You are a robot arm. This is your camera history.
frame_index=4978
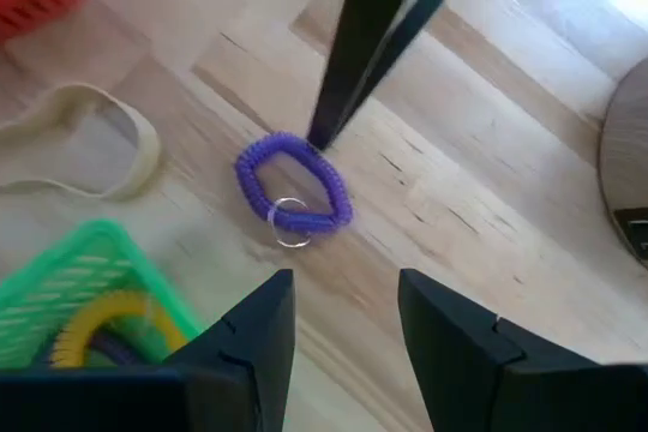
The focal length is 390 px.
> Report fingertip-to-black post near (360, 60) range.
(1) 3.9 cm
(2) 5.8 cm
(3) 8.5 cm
2
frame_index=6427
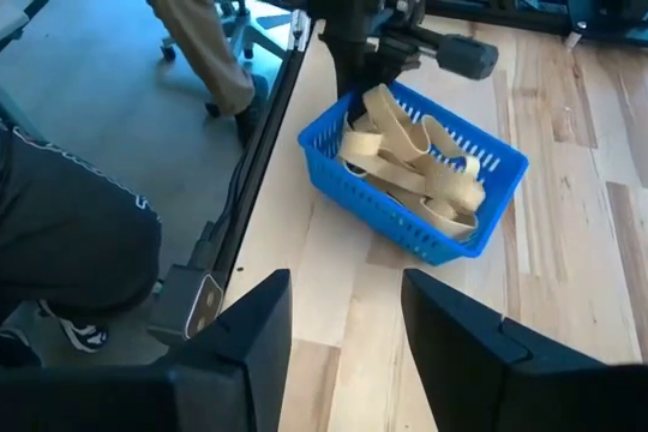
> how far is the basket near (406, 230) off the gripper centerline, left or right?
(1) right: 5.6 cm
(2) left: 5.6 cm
1
